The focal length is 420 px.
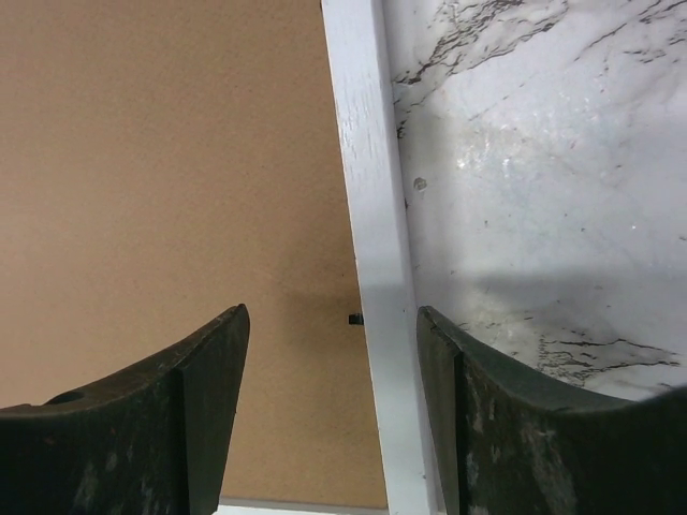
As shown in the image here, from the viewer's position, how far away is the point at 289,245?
18.3cm

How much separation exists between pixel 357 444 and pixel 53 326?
18.8 cm

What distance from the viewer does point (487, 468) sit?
0.073 metres

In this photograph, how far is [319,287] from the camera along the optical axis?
18.1cm

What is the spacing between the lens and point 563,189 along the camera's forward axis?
0.134 metres

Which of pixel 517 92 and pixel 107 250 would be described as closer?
pixel 517 92

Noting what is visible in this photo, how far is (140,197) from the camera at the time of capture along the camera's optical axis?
20.6 cm

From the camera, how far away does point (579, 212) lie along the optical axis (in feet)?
0.433

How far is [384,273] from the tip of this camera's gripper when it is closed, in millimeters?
29

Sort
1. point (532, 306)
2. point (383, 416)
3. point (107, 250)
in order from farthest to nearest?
point (107, 250), point (383, 416), point (532, 306)

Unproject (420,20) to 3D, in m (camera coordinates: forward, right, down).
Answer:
(0.153, 0.027, -0.088)

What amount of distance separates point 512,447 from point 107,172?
0.721ft

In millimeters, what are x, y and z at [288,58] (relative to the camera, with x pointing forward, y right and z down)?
(170, -24, -82)

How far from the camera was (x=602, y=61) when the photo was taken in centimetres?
11.9

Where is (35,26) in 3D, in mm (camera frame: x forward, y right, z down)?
(210, -157, -118)

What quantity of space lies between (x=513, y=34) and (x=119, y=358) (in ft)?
0.777

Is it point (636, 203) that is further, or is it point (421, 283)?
point (421, 283)

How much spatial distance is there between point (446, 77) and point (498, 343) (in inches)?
3.97

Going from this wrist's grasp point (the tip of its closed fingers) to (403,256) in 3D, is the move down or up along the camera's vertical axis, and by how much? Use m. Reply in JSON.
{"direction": "up", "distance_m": 0.021}

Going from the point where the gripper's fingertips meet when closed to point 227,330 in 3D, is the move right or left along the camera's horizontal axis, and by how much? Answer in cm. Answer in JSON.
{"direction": "left", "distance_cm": 2.9}

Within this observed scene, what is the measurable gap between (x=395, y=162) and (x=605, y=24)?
7.5 cm

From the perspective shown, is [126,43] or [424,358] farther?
[126,43]

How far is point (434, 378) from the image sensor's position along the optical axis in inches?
4.62

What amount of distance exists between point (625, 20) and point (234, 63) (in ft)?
0.463

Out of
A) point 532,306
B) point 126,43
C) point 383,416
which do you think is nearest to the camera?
point 532,306

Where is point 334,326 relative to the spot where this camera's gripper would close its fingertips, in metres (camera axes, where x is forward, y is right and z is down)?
(0.033, 0.000, 0.009)

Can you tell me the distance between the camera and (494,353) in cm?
9.8
